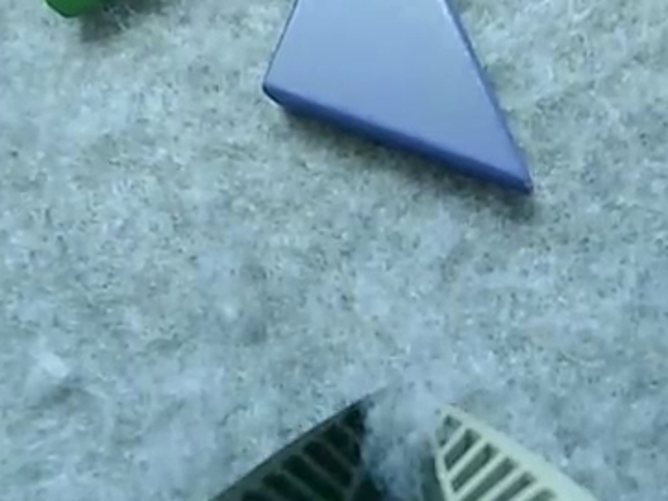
Pixel (556, 224) is less than 4 inches from camera, true? Format: JSON
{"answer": false}
Which is farther away in this picture, pixel (326, 178) or pixel (541, 463)? Format: JSON
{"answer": "pixel (326, 178)"}
Let me check the distance from pixel (284, 311) to pixel (526, 28). (Unit: inches) Format: JSON
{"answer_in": 2.4}
Between pixel (63, 132) and pixel (556, 224), what's the distance? (Unit: inches) Format: JSON
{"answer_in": 3.5}
the depth at pixel (63, 132)? (Unit: inches) Format: JSON
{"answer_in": 6.2}
Judge whether pixel (526, 28) lies more than 4 inches away from the camera. Format: JSON
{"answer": true}
